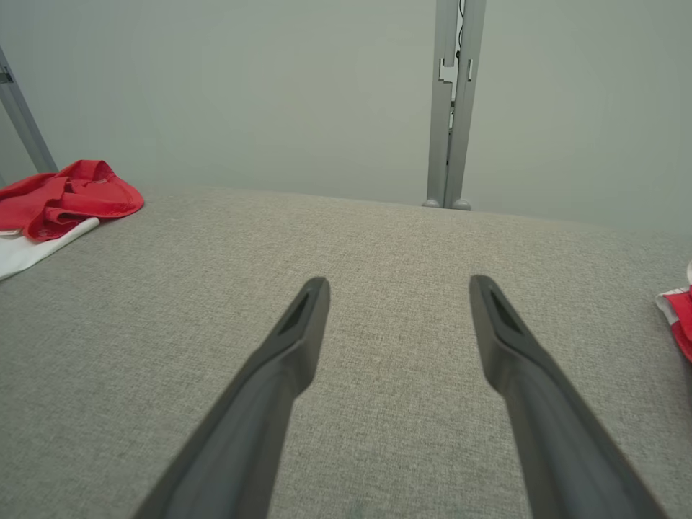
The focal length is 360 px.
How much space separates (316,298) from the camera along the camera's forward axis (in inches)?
3.84

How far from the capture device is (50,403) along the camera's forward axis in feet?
0.676

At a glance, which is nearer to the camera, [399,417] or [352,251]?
[399,417]

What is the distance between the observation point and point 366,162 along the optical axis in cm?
63.7

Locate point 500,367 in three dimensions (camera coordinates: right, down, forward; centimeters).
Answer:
(3.6, 2.6, 8.0)

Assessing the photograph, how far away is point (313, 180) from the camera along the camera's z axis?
0.685 meters

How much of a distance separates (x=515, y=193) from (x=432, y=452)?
54.0cm

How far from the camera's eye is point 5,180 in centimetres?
75.5

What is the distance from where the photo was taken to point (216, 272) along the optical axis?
29.1 cm

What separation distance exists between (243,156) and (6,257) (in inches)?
17.10

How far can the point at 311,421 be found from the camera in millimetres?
182

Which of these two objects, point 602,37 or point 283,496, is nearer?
point 283,496

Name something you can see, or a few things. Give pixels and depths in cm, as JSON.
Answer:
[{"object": "garment", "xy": [25, 208], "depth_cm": 35.5}]

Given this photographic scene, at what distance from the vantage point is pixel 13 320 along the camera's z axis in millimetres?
263

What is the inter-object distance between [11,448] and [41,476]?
0.090ft

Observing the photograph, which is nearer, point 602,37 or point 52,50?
point 602,37

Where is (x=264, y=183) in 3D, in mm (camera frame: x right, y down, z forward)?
(-158, -150, 717)

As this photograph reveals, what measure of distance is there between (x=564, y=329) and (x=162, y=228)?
353mm
